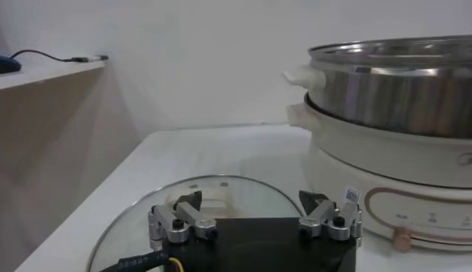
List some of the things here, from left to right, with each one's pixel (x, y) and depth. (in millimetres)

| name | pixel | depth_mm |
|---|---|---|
| glass pot lid | [223, 196] | 301 |
| white electric cooker | [386, 172] | 270 |

